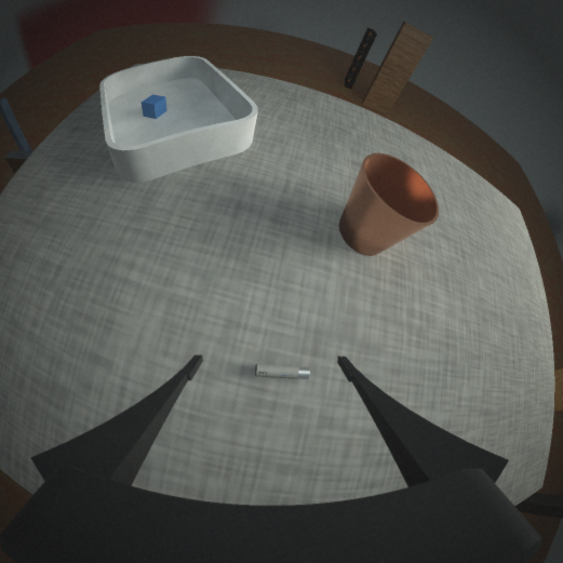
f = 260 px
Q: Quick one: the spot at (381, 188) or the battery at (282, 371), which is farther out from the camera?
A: the spot at (381, 188)
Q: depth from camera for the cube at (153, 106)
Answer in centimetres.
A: 26.5 centimetres
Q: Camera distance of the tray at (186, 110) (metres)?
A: 0.303 metres
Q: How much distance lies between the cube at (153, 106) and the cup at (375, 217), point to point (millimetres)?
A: 322 millimetres
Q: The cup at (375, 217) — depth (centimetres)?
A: 20.7 centimetres
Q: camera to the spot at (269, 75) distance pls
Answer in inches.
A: 73.2 inches
